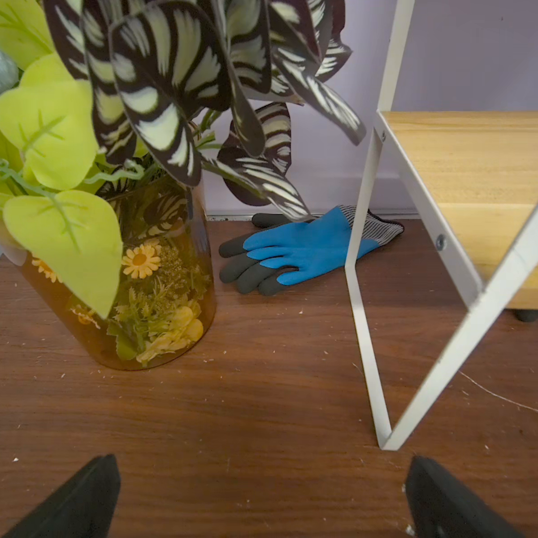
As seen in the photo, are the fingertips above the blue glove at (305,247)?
no

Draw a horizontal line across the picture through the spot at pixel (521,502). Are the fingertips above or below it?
above

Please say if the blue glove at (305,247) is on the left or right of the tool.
right

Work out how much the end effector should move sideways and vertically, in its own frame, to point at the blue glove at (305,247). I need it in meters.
0.059 to the right / 0.031 down

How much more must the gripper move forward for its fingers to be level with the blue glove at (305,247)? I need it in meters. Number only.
0.278

